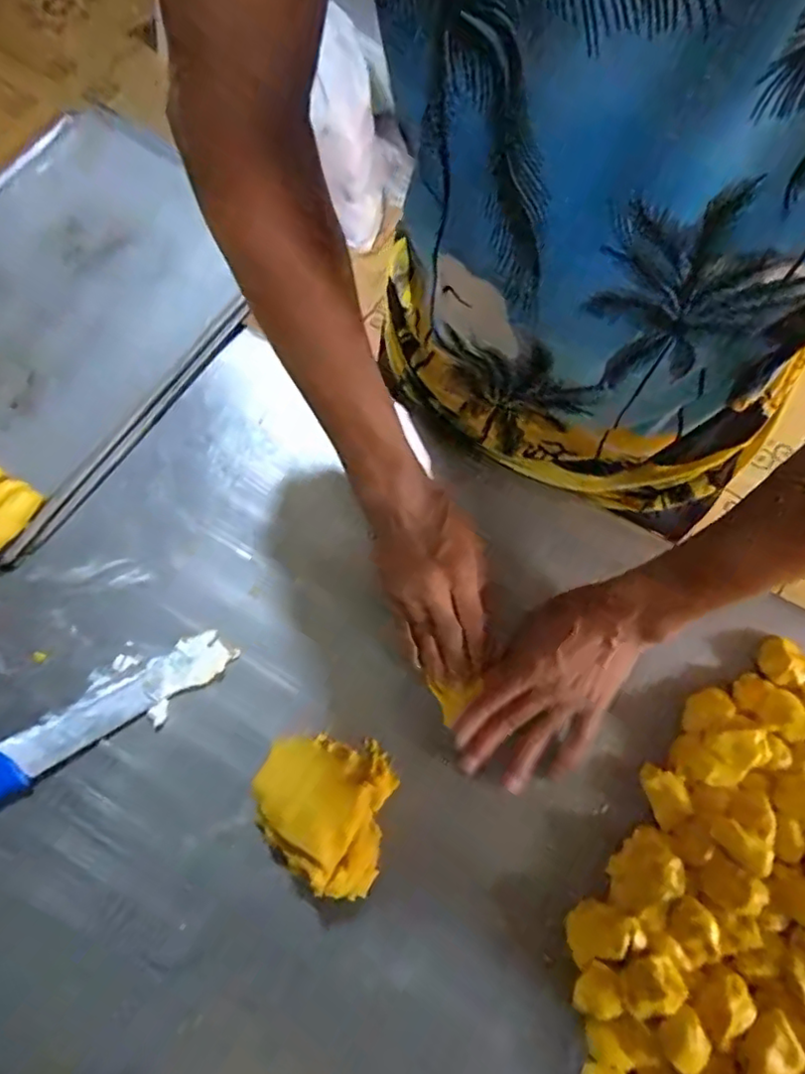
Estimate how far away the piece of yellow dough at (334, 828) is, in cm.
47.0
